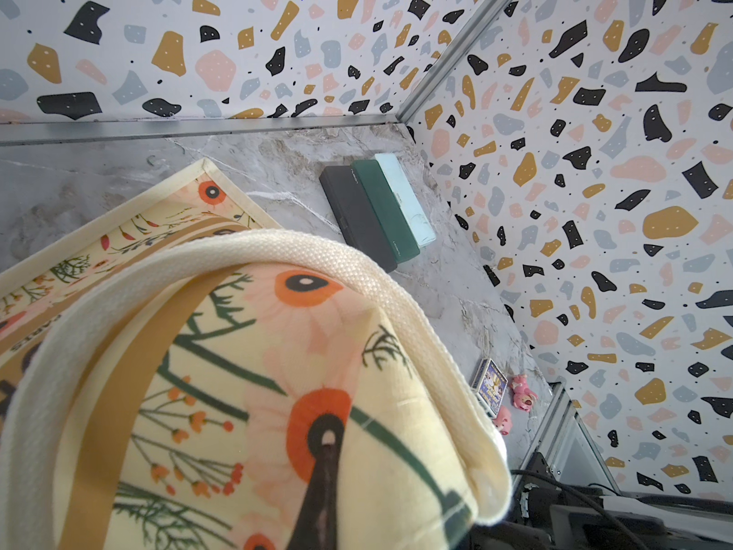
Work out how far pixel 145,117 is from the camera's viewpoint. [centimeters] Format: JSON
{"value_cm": 40.4}

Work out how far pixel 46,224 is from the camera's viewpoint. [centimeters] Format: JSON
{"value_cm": 29.1}

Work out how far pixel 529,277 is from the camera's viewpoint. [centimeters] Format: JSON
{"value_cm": 77.8}

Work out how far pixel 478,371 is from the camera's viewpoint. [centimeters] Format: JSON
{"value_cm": 61.1}

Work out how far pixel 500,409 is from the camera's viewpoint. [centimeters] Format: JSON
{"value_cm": 59.4}

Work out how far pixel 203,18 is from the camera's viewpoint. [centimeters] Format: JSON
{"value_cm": 34.7}

